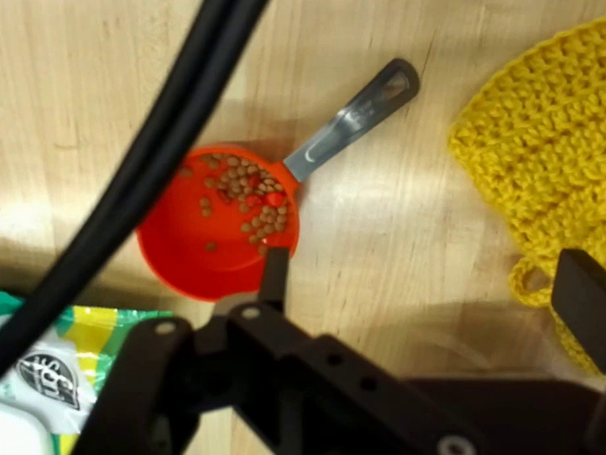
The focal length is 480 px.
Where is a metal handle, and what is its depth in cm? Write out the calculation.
Position in the image: (390, 90)
Edge pixels: (296, 177), (413, 68)
Apparent size = √((413 - 296)² + (177 - 68)²) = 160 px
Real size ≈ 7.6 cm
Depth = focal length · real size / apparent size = 480 · 7.6 / 160 = 22.8 cm
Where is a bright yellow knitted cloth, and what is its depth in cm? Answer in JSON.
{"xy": [603, 134], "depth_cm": 19.8}
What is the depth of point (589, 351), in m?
0.139
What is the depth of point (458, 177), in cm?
24.7
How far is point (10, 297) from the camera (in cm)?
25.2
